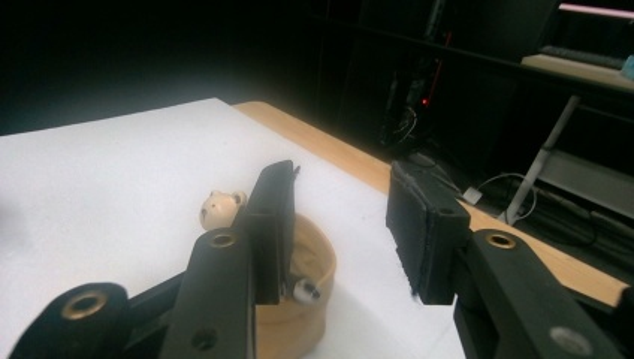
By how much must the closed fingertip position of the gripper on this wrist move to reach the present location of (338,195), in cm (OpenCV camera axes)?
(1.7, 1.2, 26.6)

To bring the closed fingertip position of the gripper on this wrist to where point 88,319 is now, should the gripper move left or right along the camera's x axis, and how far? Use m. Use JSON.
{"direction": "left", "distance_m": 0.046}

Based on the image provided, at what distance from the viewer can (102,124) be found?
0.464 metres

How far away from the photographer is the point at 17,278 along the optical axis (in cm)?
24.2

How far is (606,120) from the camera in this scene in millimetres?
1202

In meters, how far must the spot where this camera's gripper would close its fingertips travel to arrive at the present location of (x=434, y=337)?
0.184

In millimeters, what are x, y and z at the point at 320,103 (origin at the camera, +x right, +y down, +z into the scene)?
(20, -357, 1547)

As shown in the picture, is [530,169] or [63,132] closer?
[63,132]

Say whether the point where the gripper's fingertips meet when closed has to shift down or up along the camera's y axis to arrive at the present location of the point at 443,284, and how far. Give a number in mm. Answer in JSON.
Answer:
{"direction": "down", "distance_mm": 20}

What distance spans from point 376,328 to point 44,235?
289 mm

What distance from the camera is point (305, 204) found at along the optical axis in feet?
1.177

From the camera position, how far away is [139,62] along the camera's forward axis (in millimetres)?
731

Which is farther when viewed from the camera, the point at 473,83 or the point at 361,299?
the point at 473,83

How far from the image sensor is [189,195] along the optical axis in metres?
0.348

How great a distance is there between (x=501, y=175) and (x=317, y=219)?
1467mm

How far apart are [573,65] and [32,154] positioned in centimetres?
131.8

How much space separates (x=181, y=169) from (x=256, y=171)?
8.8 cm

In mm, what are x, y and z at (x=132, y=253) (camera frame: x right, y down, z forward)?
(-156, 63, 274)

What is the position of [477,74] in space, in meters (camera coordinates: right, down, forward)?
(0.760, -0.495, 1.524)

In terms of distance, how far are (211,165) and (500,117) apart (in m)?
1.410

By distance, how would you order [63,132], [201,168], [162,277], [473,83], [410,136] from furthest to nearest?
[410,136]
[473,83]
[63,132]
[201,168]
[162,277]

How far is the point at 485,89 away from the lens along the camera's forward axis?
4.877ft

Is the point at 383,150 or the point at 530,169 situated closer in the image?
the point at 530,169

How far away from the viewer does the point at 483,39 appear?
1.500 m

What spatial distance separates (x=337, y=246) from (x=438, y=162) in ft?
5.660

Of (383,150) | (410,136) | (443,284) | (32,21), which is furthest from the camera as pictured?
(410,136)

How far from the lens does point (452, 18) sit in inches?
66.20
